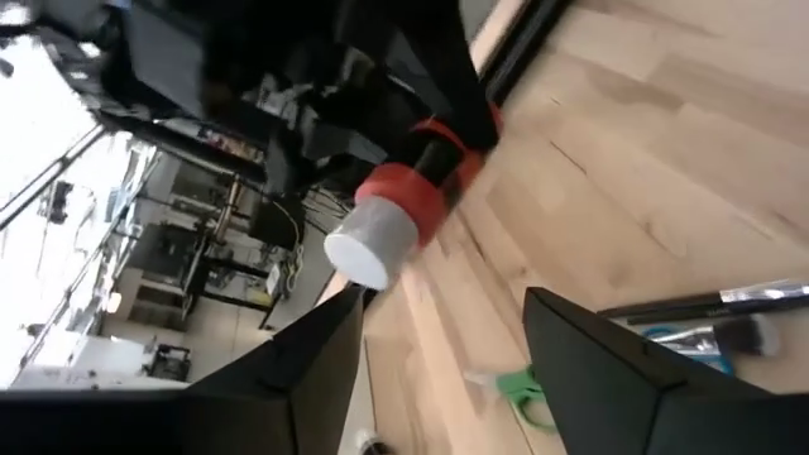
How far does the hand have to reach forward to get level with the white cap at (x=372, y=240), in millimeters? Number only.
25
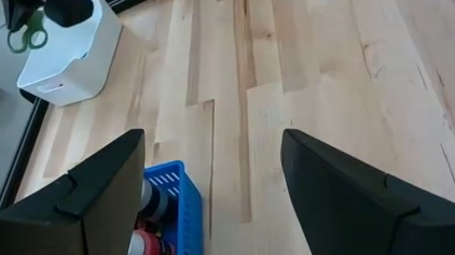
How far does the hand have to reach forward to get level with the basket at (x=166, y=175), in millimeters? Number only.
205
